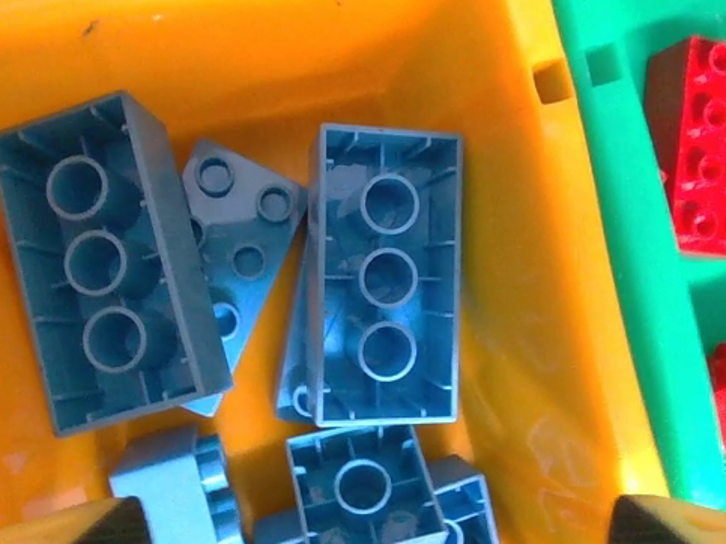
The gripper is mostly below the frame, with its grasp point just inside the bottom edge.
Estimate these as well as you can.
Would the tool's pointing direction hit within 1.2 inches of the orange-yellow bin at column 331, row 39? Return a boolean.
false
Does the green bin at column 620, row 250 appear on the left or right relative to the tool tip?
right
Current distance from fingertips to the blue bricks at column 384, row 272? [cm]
around 5.6 centimeters
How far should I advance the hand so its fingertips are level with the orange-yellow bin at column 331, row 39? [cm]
around 6.3 centimeters
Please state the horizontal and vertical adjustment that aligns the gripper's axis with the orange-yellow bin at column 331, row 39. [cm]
left by 0.9 centimeters, up by 7.0 centimeters
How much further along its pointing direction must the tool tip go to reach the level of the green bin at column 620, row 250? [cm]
around 3.1 centimeters
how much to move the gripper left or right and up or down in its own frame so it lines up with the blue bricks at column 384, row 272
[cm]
right by 0.2 centimeters, up by 2.2 centimeters
